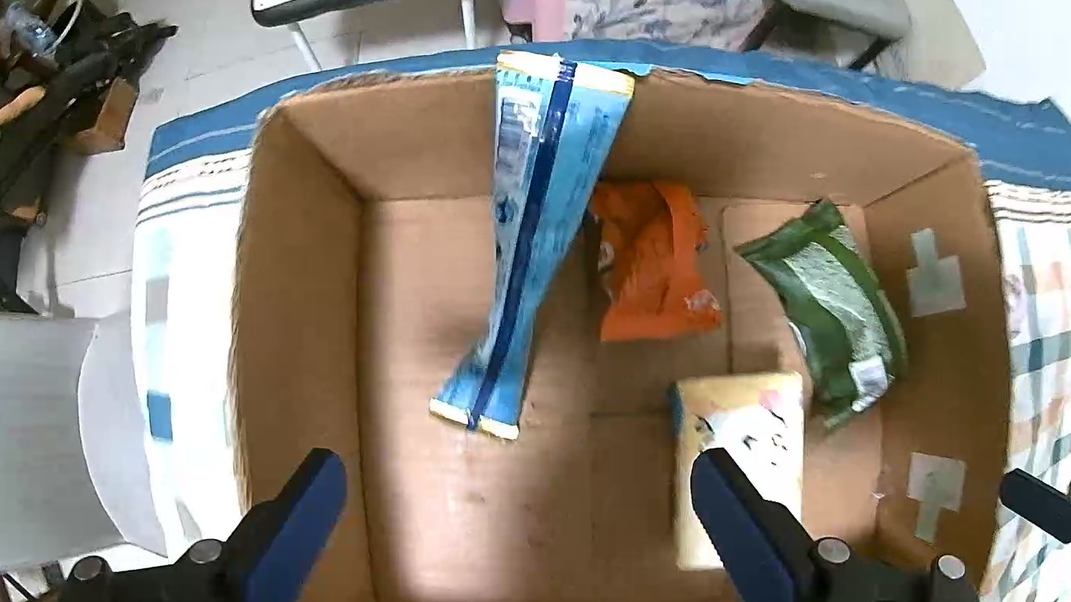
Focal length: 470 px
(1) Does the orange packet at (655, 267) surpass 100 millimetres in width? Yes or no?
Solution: No
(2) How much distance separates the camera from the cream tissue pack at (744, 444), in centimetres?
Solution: 19.0 centimetres
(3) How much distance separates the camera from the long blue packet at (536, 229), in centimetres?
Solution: 15.6 centimetres
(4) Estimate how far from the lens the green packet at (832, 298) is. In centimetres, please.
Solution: 19.8 centimetres
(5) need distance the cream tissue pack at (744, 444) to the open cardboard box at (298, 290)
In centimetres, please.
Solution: 20.1 centimetres
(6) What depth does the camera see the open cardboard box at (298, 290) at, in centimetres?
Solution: 17.2 centimetres
